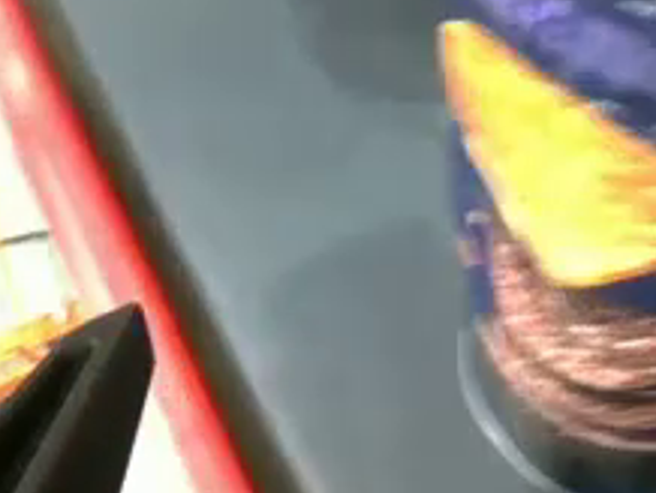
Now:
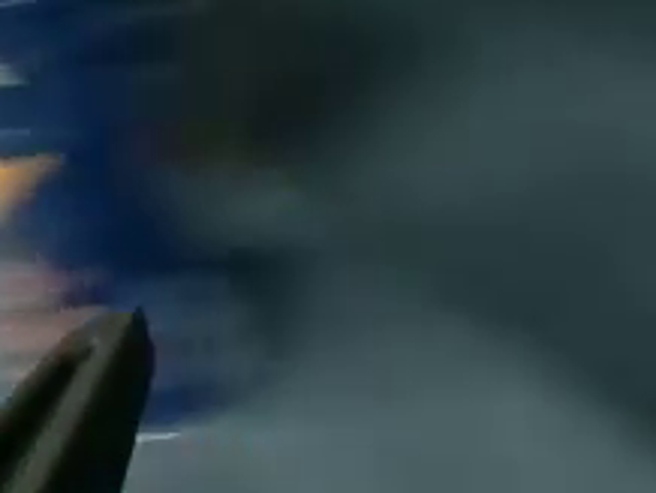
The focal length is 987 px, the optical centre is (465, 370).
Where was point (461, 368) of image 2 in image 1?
out of view
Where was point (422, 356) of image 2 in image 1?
out of view
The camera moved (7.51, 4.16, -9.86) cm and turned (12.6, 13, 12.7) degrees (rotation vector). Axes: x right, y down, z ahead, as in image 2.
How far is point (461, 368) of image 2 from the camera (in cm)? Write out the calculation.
Same point in image 1: out of view, so can't triangulate
Depth ~ 30.4 cm
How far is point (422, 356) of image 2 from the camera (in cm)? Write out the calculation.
Same point in image 1: out of view, so can't triangulate
Depth ~ 30.8 cm
